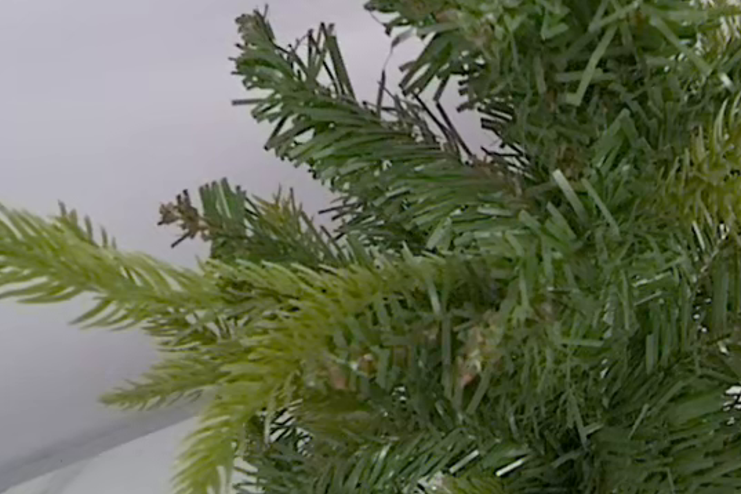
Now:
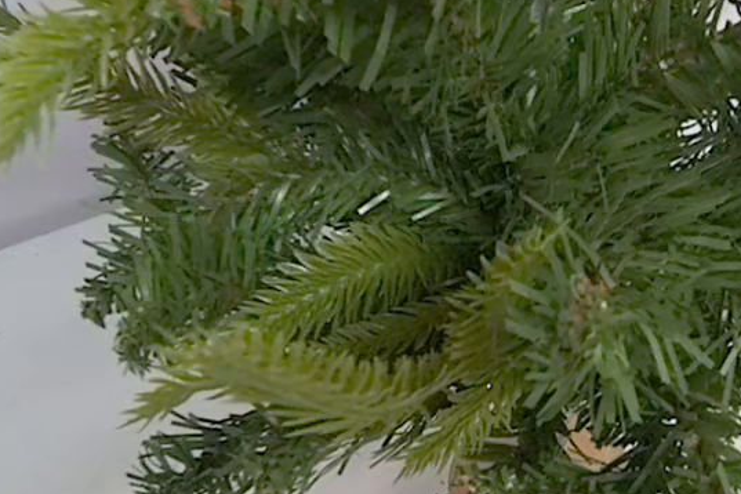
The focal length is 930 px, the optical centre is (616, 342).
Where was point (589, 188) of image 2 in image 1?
[658, 467]
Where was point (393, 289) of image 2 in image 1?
out of view
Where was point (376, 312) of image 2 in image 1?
out of view
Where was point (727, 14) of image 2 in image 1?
out of view
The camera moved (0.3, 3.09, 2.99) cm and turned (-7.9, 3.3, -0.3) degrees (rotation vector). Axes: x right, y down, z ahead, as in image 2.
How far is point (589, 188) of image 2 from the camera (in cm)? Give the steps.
Same point in image 1: (658, 467)
Lens distortion: small, but non-square pixels can throw off triangulation
Depth by eye ≈ 21.9 cm
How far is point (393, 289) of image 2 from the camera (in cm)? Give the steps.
Same point in image 1: out of view, so can't triangulate
Depth by eye ≈ 26.8 cm
